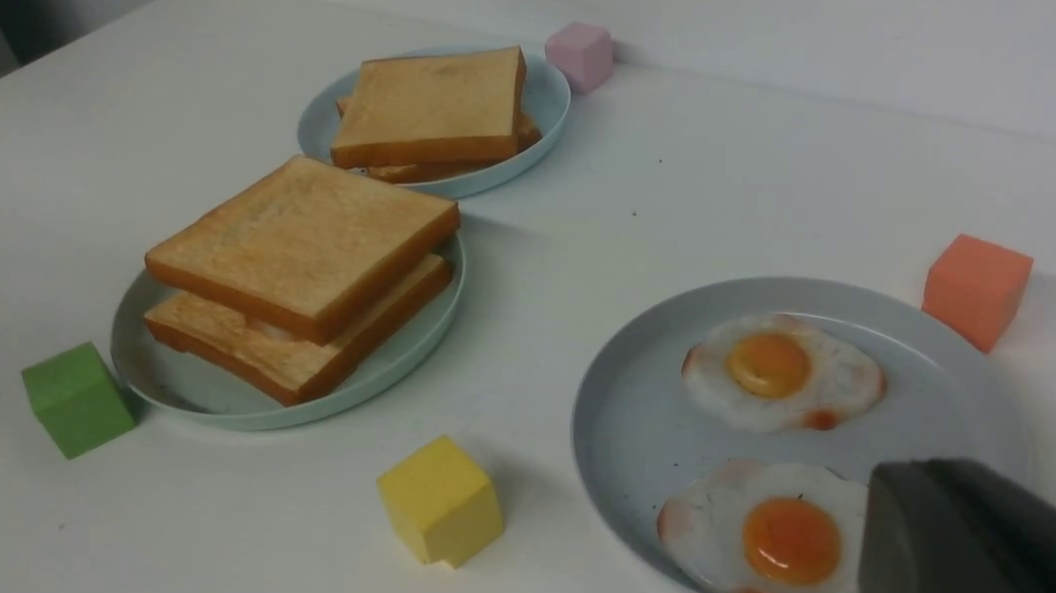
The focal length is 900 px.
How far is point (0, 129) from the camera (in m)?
0.698
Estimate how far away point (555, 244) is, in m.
0.523
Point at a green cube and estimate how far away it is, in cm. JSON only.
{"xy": [78, 398], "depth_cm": 42.2}
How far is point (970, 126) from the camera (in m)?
0.567
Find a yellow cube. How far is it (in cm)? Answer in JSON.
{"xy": [440, 502], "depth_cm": 35.2}
